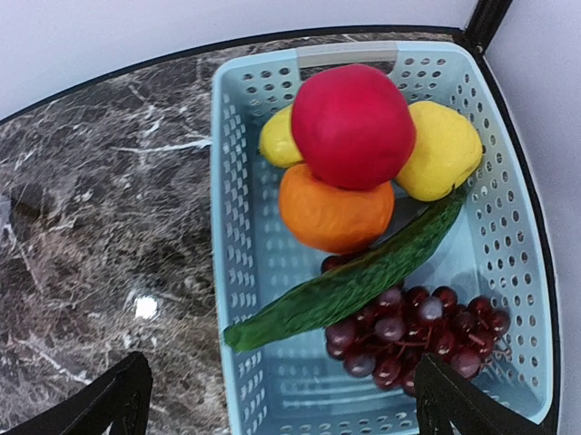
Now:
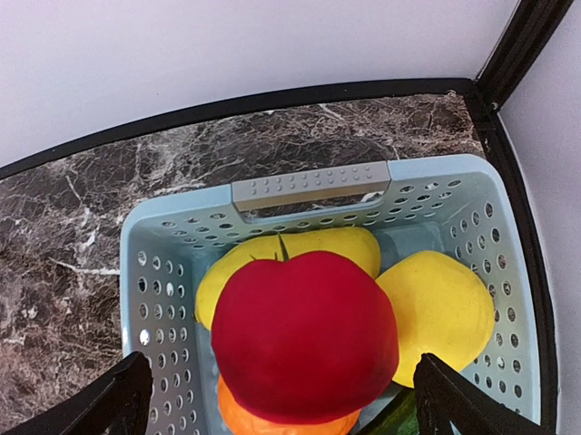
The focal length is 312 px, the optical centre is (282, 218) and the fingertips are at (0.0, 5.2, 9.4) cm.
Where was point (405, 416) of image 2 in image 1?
[427, 221]
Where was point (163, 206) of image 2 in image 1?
[246, 61]
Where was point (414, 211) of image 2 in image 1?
[417, 90]
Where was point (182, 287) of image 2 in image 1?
[244, 140]
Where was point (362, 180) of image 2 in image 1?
[380, 48]
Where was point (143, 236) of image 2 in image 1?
[229, 83]
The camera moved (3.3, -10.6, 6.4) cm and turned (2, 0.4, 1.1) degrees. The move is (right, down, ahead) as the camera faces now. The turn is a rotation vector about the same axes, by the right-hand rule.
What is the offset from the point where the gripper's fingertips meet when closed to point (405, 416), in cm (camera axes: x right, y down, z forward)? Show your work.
Match in image 1: (427, 221)
Lens distortion: too large to triangulate
Depth by eye ≈ 14.5 cm
Right of the camera ≈ 7.1 cm
Down from the camera ≈ 11.5 cm
From the fingertips = (right, down, depth) - fingertips = (7.1, 11.5, 14.5) - (0.0, 5.2, 9.4) = (7.1, 6.3, 5.1) cm
Between the fingers? no
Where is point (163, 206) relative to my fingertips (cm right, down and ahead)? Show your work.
Match in image 1: (246, 61)
Lens distortion: too large to triangulate
Depth by eye ≈ 15.6 cm
Right of the camera ≈ -6.2 cm
Down from the camera ≈ -0.6 cm
From the fingertips = (right, down, depth) - fingertips = (-6.2, -0.6, 15.6) - (0.0, 5.2, 9.4) = (-6.2, -5.8, 6.2) cm
Between the fingers? no
